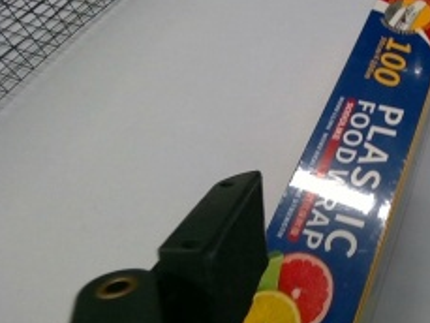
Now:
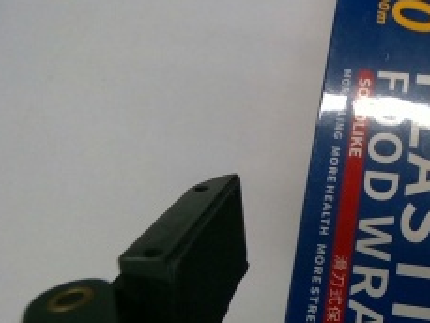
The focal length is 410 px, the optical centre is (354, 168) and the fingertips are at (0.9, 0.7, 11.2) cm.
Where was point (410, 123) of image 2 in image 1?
[369, 127]
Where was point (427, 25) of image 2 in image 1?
[392, 82]
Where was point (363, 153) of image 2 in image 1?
[340, 138]
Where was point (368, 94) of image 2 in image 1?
[350, 111]
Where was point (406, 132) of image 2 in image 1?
[366, 132]
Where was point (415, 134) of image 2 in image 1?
[371, 133]
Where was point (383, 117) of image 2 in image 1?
[356, 123]
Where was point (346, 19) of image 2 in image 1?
[348, 73]
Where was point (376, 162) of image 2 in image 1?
[346, 144]
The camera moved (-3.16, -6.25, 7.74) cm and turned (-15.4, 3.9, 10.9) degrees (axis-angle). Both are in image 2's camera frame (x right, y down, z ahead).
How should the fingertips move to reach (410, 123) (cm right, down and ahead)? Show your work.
In image 1: (369, 127)
Lens distortion: small
Corrected for the turn = (369, 127) rotated by (15.4, -3.9, -10.9) degrees = (322, 11)
Shift in y = 11 - 123 = -112 px
Pixels from centre = 11 - 168 = -157 px
Depth = (focal length * move down - pixels from centre * move ahead) / shift = (410 * (-6.25) - (-157) * 7.74) / (-112) = (-2562.5 - (-1215.18)) / (-112) = -1347.32 / (-112) = 12.0 cm
Right of the camera = (x - centre x) * depth / focal length = (410 - 354) * 12.0 / 410 = 1.6 cm
Down from the camera = (y - centre y) * depth / focal length = (123 - 168) * 12.0 / 410 = -1.3 cm
From the fingertips = (right, down, depth) - fingertips = (1.6, -1.3, 12.0) - (0.9, 0.7, 11.2) = (0.7, -2.0, 0.8) cm
Between the fingers? maybe
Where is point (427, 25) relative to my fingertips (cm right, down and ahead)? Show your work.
In image 1: (392, 82)
Lens distortion: small
Corrected for the turn = (392, 82) rotated by (15.4, -3.9, -10.9) degrees = (337, -46)
Shift in x = 337 - 427 = -90 px
Pixels from centre = 337 - 354 = -17 px
Depth = (focal length * move right - pixels from centre * move ahead) / shift = (410 * (-3.16) - (-17) * 7.74) / (-90) = (-1295.6 - (-131.58)) / (-90) = -1164.02 / (-90) = 12.9 cm
Right of the camera = (x - centre x) * depth / focal length = (427 - 354) * 12.9 / 410 = 2.3 cm
Down from the camera = (y - centre y) * depth / focal length = (25 - 168) * 12.9 / 410 = -4.5 cm
From the fingertips = (right, down, depth) - fingertips = (2.3, -4.5, 12.9) - (0.9, 0.7, 11.2) = (1.4, -5.2, 1.7) cm
Between the fingers? no
